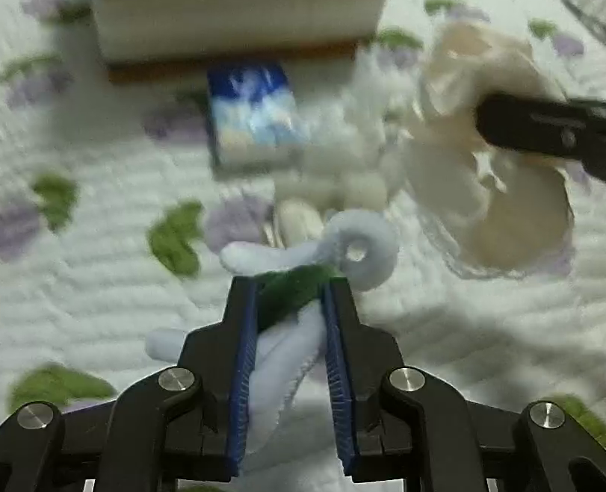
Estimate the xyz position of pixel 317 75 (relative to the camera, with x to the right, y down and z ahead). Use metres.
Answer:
(0.011, -0.124, 0.322)

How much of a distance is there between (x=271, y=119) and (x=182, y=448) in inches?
8.76

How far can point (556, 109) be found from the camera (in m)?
0.125

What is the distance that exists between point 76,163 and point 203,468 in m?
0.237

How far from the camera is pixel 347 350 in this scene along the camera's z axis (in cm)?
8.9

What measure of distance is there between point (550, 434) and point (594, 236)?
23.5cm

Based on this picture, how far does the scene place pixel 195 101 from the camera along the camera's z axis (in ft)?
0.947

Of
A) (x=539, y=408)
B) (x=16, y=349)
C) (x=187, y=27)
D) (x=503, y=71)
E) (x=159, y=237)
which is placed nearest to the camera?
(x=539, y=408)

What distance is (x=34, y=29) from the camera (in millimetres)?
303

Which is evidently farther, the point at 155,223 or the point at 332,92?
the point at 332,92

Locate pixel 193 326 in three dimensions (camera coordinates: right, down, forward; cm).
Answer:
(-5.1, 3.9, 21.4)

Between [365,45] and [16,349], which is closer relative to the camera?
[16,349]

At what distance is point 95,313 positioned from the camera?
208mm

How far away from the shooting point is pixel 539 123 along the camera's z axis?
12.8 centimetres

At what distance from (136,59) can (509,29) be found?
1.125 feet

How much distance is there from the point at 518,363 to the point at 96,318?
0.651ft

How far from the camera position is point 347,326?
0.096 meters

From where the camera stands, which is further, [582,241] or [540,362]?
[582,241]

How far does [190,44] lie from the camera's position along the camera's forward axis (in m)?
0.277

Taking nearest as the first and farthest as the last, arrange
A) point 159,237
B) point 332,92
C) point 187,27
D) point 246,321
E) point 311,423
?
point 246,321, point 311,423, point 159,237, point 187,27, point 332,92

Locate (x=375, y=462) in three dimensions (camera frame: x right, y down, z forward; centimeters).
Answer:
(1.2, 3.6, 6.9)

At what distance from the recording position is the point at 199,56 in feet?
0.946

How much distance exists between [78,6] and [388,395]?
1.321 feet
